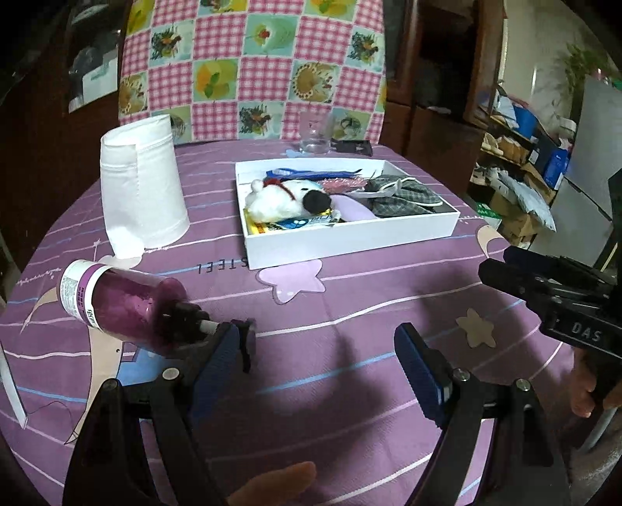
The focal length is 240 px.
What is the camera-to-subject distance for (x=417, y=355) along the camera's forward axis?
0.083 m

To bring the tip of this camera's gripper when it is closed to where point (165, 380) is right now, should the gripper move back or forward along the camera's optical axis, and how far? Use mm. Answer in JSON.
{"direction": "back", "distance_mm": 67}

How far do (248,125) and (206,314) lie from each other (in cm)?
57.5

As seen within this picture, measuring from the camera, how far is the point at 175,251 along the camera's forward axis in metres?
0.228

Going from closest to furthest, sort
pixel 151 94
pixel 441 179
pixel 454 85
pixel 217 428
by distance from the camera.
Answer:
pixel 217 428 < pixel 151 94 < pixel 454 85 < pixel 441 179

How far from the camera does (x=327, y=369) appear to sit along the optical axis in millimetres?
153

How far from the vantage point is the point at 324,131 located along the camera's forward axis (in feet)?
1.542

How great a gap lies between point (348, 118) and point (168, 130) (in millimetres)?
538

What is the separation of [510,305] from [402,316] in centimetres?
15.5

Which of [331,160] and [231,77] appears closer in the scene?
[331,160]

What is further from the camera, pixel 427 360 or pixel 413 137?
pixel 413 137

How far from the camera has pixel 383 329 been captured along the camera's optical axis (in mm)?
182

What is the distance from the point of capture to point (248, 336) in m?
0.133

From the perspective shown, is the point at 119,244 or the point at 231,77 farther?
the point at 231,77

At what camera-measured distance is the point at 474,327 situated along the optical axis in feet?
0.608

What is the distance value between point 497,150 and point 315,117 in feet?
3.492

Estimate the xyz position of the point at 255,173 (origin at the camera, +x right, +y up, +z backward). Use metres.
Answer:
(-0.094, 0.137, -0.346)

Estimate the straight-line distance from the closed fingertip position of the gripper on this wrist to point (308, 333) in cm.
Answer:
4.8

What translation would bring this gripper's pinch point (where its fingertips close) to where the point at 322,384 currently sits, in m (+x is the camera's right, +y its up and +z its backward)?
(0.005, -0.048, -0.014)

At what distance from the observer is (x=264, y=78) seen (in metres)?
0.443

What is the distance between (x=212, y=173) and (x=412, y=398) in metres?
0.448

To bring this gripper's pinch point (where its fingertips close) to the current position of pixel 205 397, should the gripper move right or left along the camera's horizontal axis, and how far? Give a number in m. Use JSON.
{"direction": "left", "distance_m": 0.039}

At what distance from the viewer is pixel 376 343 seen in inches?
6.75

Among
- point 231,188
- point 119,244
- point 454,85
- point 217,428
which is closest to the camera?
point 217,428

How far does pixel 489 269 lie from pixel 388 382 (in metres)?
0.108

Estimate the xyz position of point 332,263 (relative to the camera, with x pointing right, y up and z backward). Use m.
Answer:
(0.017, -0.002, -0.235)

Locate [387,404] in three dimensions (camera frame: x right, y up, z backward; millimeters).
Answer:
(48, -97, -135)
